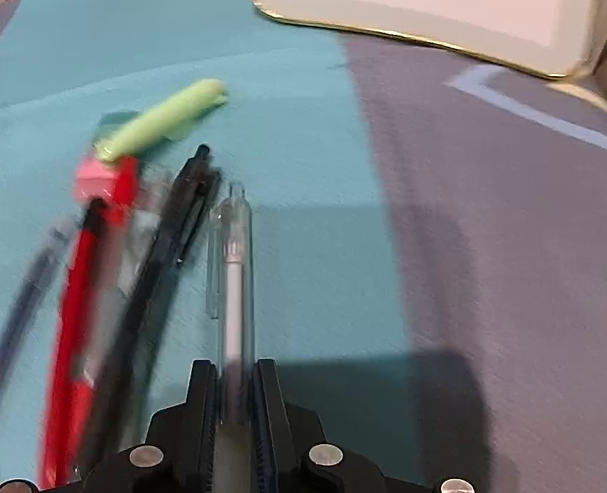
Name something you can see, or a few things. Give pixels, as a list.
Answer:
- clear pen [231, 265]

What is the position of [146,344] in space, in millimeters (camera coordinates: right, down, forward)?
(-52, 33, 135)

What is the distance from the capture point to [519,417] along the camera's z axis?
12.1 cm

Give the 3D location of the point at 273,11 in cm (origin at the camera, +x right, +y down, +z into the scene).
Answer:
(-1.2, -13.1, 21.4)

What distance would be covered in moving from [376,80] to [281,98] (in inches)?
1.85

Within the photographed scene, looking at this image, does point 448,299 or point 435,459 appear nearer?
point 435,459

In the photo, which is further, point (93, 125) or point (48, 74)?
point (48, 74)

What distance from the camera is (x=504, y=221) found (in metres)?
0.156

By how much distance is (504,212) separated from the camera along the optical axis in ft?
0.520

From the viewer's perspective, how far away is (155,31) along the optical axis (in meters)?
0.224

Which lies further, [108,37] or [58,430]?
[108,37]

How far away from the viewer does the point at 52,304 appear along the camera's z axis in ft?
0.466

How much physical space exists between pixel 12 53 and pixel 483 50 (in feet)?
1.001

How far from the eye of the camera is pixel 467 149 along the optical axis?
174 mm

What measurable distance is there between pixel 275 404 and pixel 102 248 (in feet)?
0.300

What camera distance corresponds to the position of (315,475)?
72 mm

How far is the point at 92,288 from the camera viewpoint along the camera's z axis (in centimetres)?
13.7

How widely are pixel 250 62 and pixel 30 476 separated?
20.8cm
